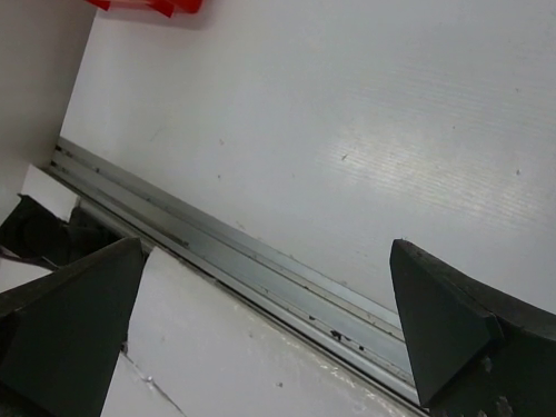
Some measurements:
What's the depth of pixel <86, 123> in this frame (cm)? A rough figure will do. Approximately 69 cm
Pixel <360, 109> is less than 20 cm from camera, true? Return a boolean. False
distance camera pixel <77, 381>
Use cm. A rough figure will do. Approximately 10 cm
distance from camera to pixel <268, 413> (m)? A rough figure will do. Approximately 0.42 m
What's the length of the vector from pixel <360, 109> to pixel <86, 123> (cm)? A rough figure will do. Approximately 48 cm
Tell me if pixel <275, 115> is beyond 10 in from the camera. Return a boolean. True
